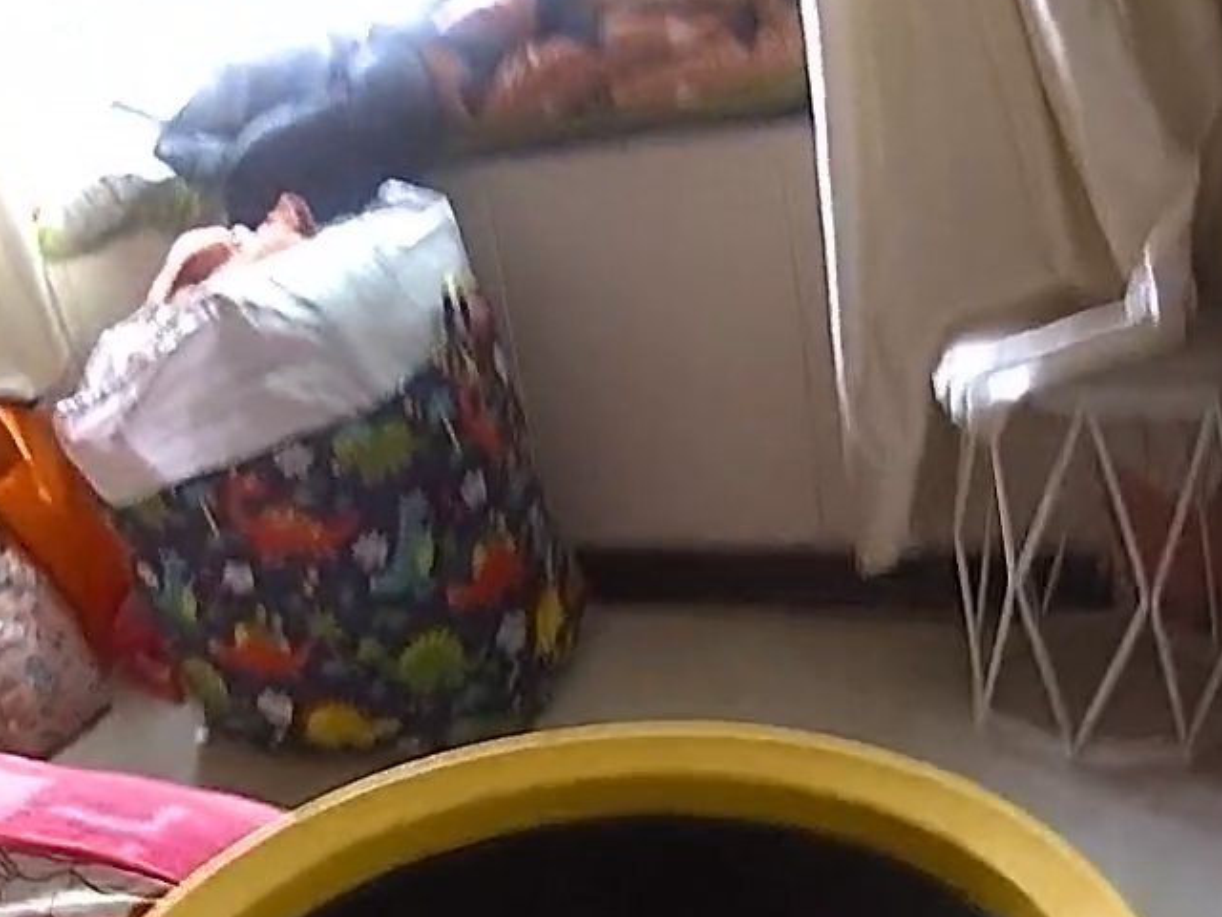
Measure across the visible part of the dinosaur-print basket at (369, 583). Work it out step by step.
Actual span ≈ 48.3 cm
Edges: (160, 629), (539, 487)
Span in pixels = √((539 − 160)² + (629 − 487)²) = 405 px
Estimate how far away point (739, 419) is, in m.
1.425
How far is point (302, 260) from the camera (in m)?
1.225
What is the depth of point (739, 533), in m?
1.506
